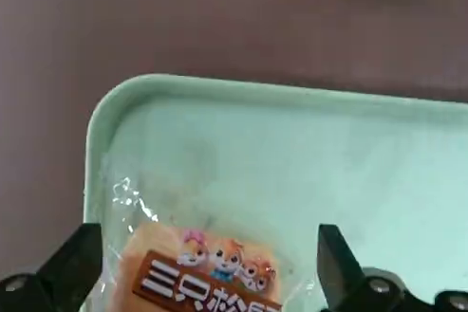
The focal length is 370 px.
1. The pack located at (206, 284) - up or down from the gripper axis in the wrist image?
down
